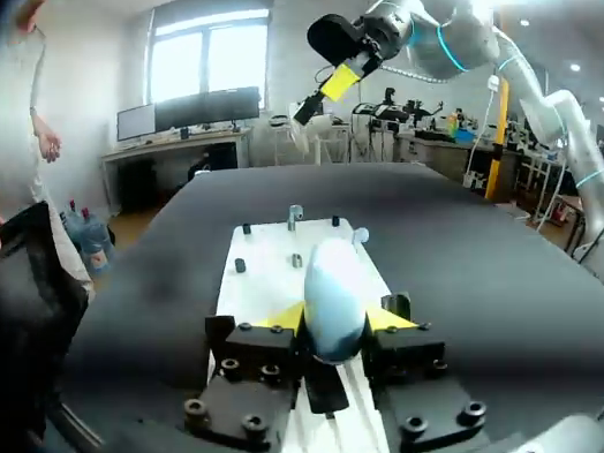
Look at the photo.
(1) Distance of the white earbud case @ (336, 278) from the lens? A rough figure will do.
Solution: 9 cm from the camera.
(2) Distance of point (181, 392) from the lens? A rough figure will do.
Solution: 13 cm from the camera.
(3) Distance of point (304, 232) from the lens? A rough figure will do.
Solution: 32 cm from the camera.
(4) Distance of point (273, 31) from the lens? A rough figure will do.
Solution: 206 cm from the camera.
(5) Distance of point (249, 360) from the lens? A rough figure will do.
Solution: 7 cm from the camera.
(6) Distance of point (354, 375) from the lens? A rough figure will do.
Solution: 14 cm from the camera.
